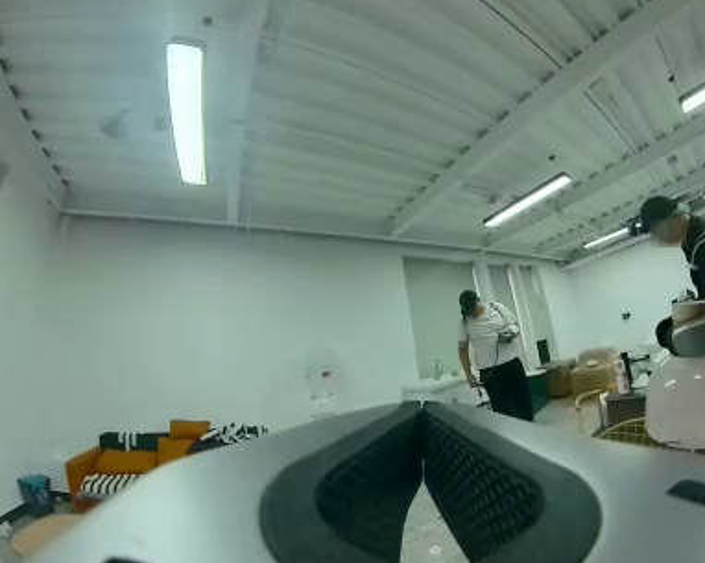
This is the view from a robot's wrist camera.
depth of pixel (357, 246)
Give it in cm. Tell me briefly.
From the viewpoint of this photo, pixel (357, 246) is 370.7 cm away.
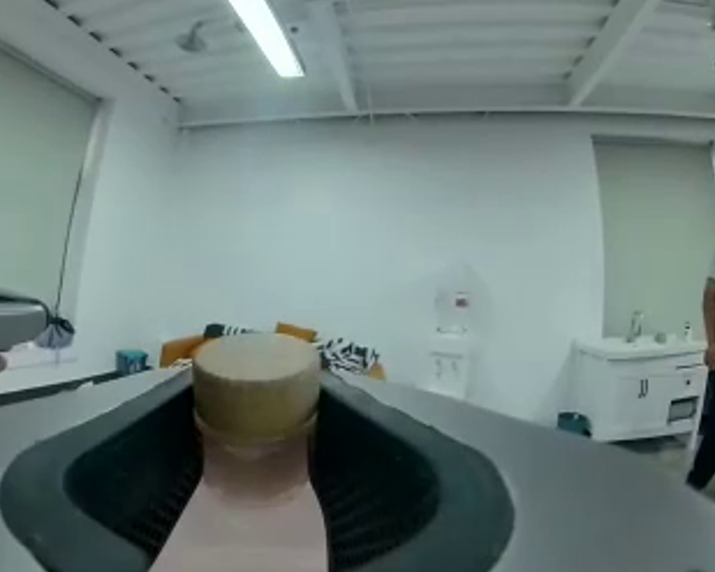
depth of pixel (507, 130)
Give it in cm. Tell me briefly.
From the viewpoint of this photo, pixel (507, 130) is 298.9 cm away.
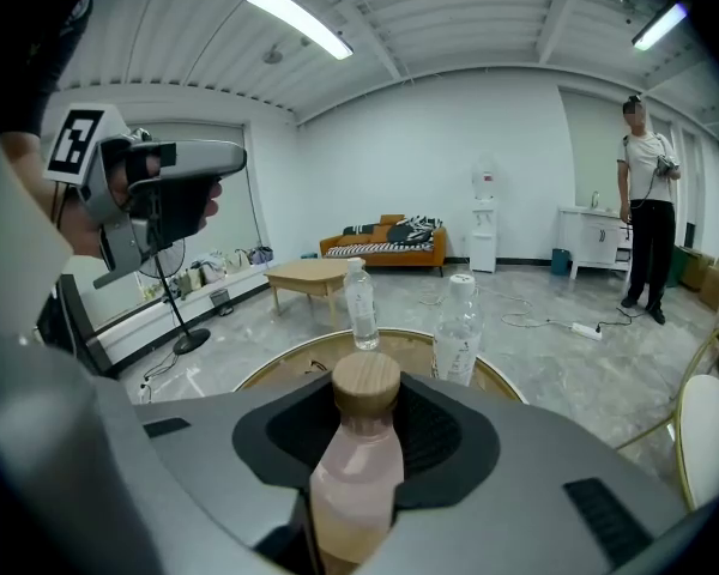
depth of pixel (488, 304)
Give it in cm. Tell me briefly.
From the viewpoint of this photo, pixel (488, 304) is 134.0 cm away.
